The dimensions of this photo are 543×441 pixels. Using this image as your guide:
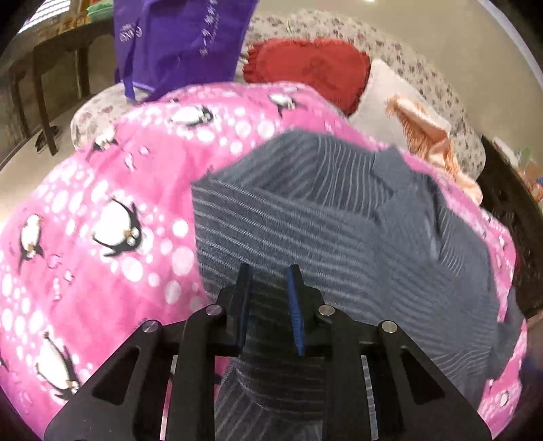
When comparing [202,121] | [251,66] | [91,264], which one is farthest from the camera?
[251,66]

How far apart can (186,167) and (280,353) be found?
16.4cm

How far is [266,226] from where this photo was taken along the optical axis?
0.140 m

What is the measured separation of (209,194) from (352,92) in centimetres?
64.7

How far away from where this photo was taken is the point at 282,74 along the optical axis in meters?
0.522

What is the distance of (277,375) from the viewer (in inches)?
3.73

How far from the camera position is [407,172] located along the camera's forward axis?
0.204 meters

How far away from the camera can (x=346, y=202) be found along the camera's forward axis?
176 mm

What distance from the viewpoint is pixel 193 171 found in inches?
6.85

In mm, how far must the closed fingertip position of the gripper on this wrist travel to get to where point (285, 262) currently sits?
14

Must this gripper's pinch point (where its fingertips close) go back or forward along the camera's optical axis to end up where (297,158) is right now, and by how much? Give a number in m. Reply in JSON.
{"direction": "forward", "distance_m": 0.031}

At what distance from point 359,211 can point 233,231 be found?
11.4 cm

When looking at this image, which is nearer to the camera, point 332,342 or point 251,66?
point 332,342

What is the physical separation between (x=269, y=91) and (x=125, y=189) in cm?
22.6

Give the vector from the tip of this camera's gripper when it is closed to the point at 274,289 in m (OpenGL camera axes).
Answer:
(0.003, -0.006, 0.009)

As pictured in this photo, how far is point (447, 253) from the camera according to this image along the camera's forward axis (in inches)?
7.21

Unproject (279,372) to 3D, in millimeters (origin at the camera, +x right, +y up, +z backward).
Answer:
(6, -85, -96)

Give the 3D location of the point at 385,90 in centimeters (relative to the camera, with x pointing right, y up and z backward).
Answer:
(37.5, 42.4, -49.7)

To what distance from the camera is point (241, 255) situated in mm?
133

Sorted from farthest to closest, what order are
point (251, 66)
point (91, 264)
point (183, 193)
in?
point (251, 66) > point (183, 193) > point (91, 264)

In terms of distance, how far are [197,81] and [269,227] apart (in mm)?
398

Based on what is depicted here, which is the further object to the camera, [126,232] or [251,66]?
[251,66]

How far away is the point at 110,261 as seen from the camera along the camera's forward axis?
0.396ft

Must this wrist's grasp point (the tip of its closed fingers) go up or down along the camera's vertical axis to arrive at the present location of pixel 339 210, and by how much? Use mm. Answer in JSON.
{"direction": "up", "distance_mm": 44}

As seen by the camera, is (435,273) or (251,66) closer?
(435,273)

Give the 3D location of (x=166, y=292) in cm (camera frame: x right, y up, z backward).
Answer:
(-7.1, -4.9, -12.7)

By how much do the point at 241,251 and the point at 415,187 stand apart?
0.234 metres
